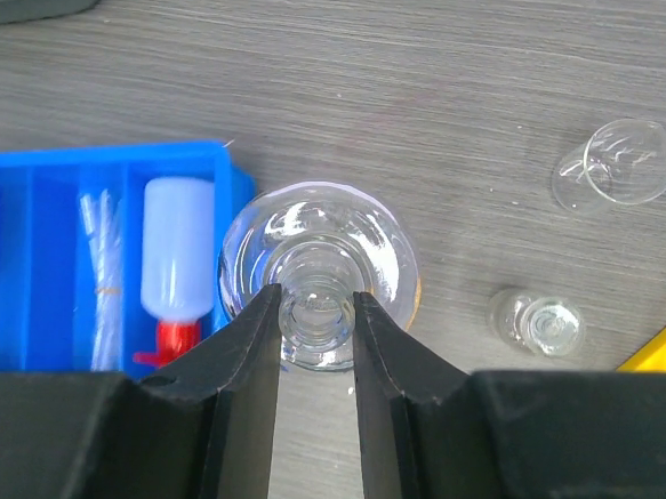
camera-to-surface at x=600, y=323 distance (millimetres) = 355
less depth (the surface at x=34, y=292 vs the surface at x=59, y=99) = surface at x=34, y=292
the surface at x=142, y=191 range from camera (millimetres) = 360
